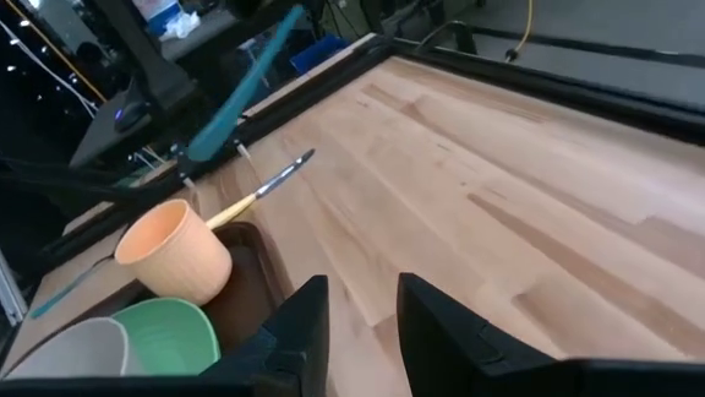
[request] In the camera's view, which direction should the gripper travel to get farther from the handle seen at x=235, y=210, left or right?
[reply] right
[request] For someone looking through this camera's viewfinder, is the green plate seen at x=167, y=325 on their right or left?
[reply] left
